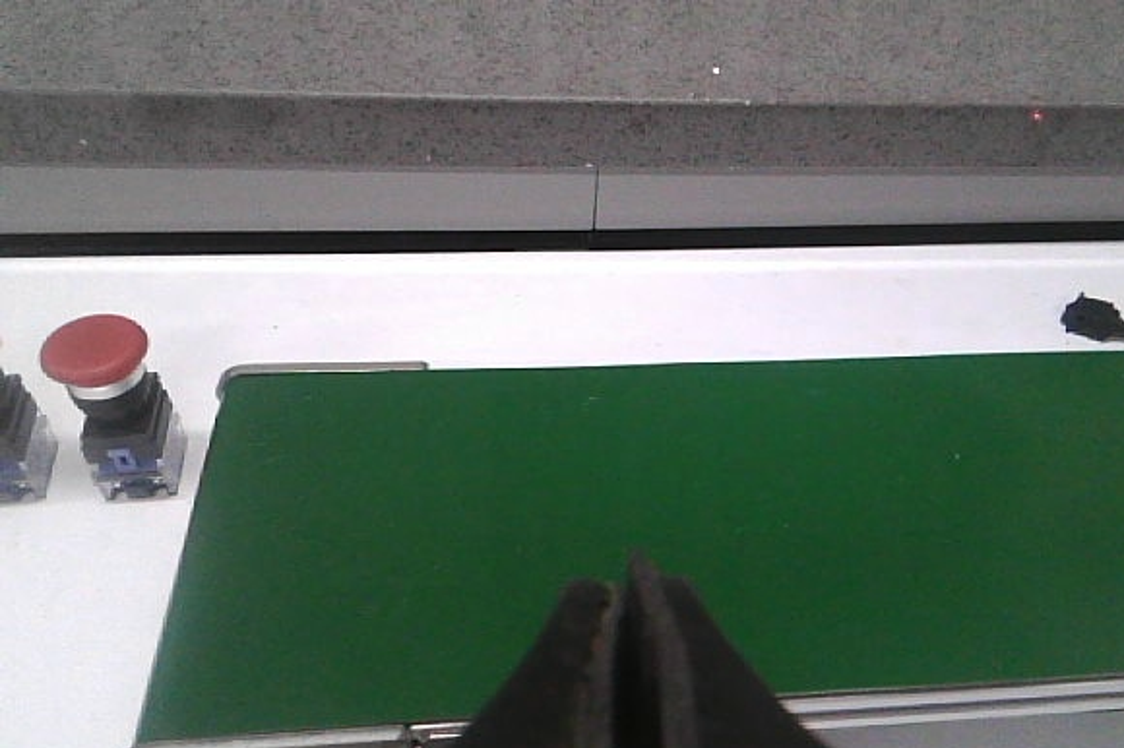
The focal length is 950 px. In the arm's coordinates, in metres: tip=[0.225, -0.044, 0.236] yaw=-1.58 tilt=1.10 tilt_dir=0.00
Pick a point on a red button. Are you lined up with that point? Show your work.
Red button: at (97, 349)
Where the gripper would land if lowered vertically: below the picture
Gap right in the picture ≈ -0.196 m
Gap up in the picture ≈ 0.214 m
Picture right, in the arm's axes = (cos(yaw), sin(yaw)) = (cos(-1.58), sin(-1.58)) = (-0.009, -1.000)
Picture up, in the arm's axes = (-sin(yaw), cos(yaw)) = (1.000, -0.009)
Move = gap right × picture right + gap up × picture up = -0.196 × (-0.009, -1.000) + 0.214 × (1.000, -0.009) = (0.216, 0.194) m
New position = tip + move = (0.225, -0.044) + (0.216, 0.194) = (0.441, 0.150) m
Length of the move = √(0.216² + 0.194²) = 0.290 m
Lined up (within 0.02 m)? 0.290 ≥ 0.02, so no
